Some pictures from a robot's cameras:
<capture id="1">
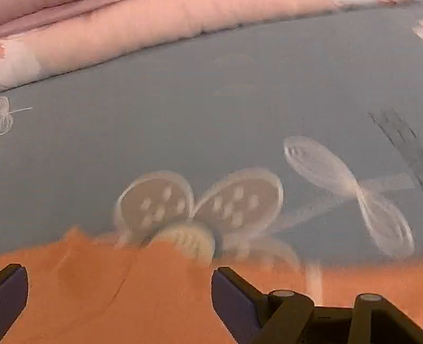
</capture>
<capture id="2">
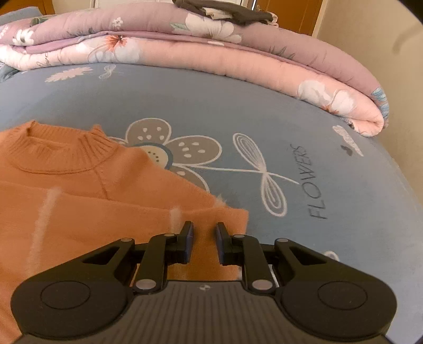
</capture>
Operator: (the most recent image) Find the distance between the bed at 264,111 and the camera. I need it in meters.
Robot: 0.364 m.
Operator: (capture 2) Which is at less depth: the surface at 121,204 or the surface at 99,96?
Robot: The surface at 121,204.
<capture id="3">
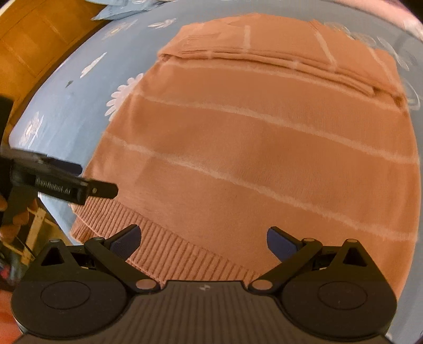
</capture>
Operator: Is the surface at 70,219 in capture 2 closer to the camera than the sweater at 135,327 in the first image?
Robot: Yes.
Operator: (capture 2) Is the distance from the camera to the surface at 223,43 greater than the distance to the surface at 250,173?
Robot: Yes.
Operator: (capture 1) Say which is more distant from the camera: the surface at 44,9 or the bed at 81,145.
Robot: The surface at 44,9.
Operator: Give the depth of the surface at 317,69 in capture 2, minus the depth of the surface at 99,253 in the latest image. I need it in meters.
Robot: 0.363 m.
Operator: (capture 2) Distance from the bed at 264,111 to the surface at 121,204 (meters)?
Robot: 0.325 m.
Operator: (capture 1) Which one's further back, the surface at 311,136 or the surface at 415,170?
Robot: The surface at 311,136.
